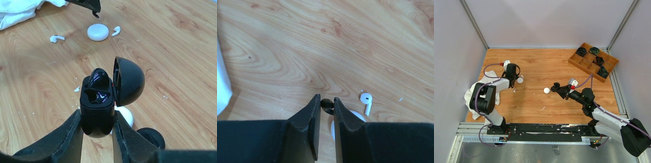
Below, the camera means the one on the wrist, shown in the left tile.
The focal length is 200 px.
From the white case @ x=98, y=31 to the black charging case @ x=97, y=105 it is 0.363 m.
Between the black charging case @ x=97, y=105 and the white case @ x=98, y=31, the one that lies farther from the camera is the white case.
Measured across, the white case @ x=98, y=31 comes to 0.050 m.
